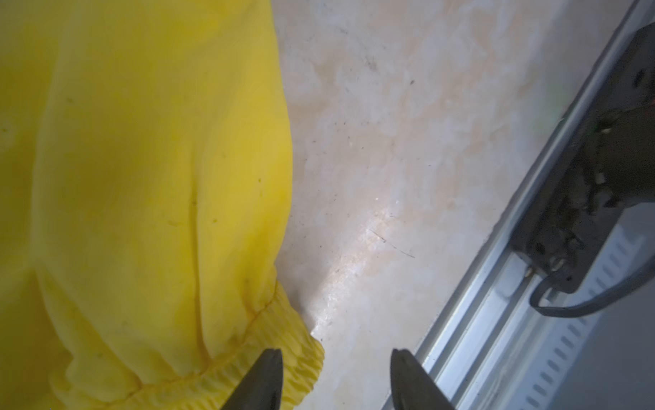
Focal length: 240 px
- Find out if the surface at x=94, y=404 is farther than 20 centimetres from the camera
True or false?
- false
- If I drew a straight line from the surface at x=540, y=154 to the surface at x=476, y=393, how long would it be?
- approximately 17.9 centimetres
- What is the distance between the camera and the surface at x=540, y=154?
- approximately 18.5 centimetres
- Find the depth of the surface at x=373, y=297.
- approximately 15.9 centimetres
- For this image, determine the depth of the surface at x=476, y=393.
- approximately 18.4 centimetres
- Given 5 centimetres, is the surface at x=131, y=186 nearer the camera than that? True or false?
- false
